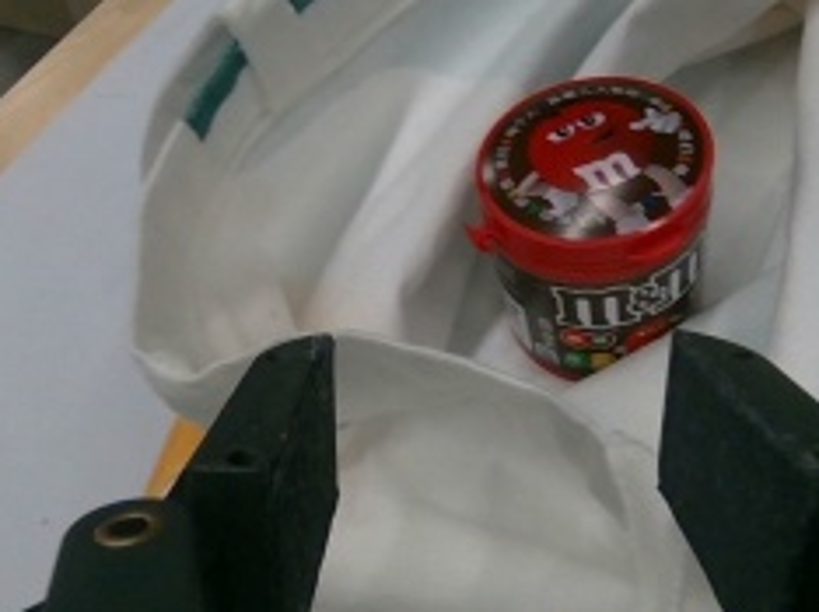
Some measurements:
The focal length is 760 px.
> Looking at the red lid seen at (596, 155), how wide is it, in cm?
6.2
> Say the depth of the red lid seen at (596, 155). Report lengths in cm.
20.2
